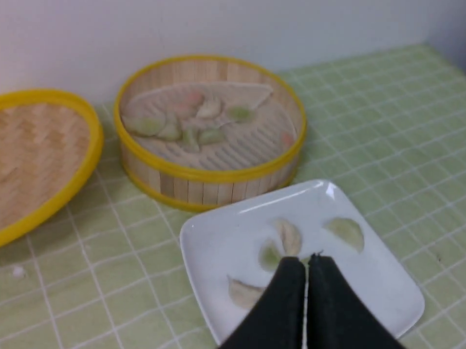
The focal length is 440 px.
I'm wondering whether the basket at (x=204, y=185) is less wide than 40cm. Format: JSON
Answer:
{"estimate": true}
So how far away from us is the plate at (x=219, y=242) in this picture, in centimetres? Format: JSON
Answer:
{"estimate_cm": 52.8}
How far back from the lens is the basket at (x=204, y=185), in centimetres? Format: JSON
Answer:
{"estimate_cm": 52.6}
